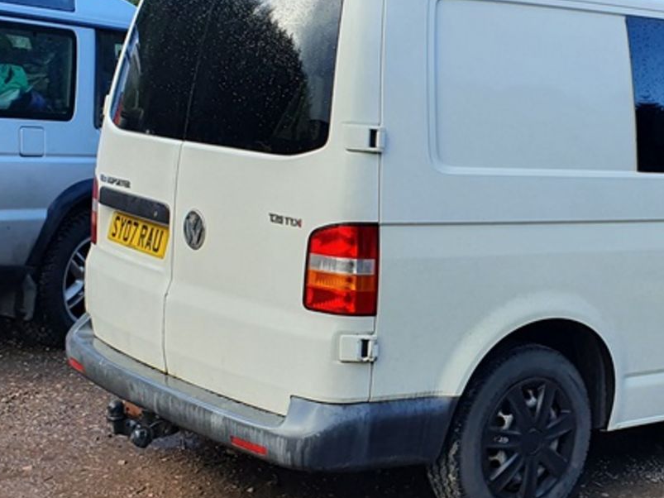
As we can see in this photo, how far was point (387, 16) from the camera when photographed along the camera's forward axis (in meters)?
3.51

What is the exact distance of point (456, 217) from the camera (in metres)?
3.62

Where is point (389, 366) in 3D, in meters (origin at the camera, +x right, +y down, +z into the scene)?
(0.19, 0.38, 3.58)

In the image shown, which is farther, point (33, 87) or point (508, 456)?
point (33, 87)

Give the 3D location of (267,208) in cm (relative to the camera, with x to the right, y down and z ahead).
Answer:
(-20, -13, 366)

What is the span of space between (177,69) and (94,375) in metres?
1.21

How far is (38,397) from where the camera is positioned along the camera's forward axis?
18.4ft

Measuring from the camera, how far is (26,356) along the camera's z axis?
6.37m

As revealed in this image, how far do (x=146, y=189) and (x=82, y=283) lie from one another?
2311 mm

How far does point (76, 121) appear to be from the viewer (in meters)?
6.56

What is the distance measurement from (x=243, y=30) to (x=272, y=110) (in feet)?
1.30

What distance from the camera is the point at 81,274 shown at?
6.54m

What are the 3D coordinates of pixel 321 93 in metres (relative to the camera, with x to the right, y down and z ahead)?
(-0.03, -0.50, 3.56)

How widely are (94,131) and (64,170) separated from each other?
367mm

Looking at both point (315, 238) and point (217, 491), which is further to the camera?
point (217, 491)

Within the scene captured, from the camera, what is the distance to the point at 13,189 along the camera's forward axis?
6.14 m

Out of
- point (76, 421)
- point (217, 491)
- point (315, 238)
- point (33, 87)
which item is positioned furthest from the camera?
point (33, 87)

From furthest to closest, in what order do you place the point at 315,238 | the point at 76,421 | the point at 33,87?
1. the point at 33,87
2. the point at 76,421
3. the point at 315,238

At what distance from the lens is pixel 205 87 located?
4057 mm

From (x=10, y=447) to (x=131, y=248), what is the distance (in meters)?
1.18

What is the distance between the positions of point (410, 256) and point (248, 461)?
1.60 metres

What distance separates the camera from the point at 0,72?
6070 millimetres
